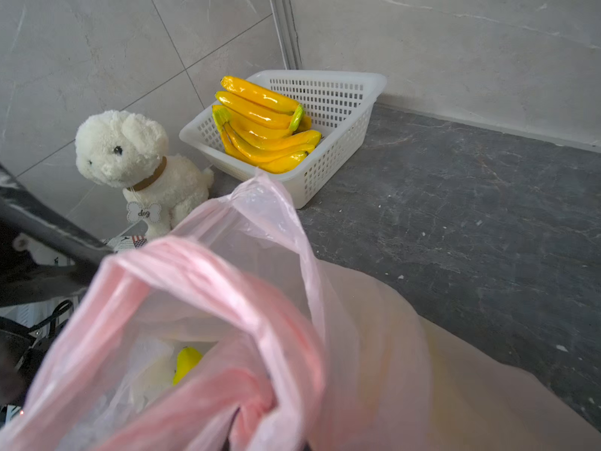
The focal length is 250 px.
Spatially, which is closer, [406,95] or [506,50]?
[506,50]

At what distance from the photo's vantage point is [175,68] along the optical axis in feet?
1.734

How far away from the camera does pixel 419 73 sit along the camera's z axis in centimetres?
50.7

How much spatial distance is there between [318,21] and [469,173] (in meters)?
0.463

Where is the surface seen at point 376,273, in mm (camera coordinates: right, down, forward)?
(95, 57, 338)

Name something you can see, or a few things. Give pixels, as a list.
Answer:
- yellow banana (188, 360)

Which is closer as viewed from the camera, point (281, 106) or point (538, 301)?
point (538, 301)

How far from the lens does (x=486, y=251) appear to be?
1.067ft

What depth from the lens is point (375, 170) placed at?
450 millimetres

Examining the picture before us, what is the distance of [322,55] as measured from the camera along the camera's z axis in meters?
0.642

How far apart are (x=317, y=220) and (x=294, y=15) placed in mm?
527

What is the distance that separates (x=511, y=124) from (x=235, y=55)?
57.4 cm

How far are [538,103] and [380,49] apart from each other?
0.274m

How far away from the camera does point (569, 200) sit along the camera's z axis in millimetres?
343

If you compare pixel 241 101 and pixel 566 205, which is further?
pixel 241 101

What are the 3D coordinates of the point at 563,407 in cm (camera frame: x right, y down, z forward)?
(20.2, 13.2, 22.5)

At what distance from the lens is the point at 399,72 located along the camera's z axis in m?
0.533

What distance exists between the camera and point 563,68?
1.246ft
